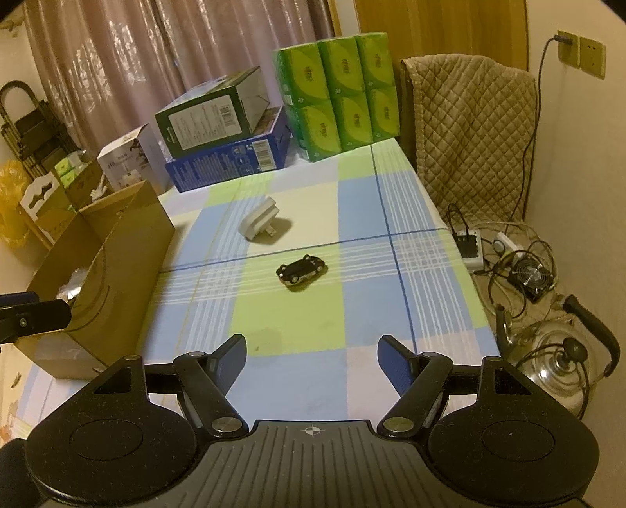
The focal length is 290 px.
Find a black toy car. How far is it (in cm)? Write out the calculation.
Pixel: (301, 270)
Endpoints: (279, 278), (322, 260)
Size in the image = √((322 - 279)² + (278 - 260)²) = 47 px
Physical size ≈ 6.5 cm
Distance = focal length · physical size / size in the image = 290 · 6.5 / 47 = 40.1 cm
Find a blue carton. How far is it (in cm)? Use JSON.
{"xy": [261, 152], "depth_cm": 59.6}
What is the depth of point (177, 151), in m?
0.59
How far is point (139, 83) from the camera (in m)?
1.22
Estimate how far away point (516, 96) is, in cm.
54.8
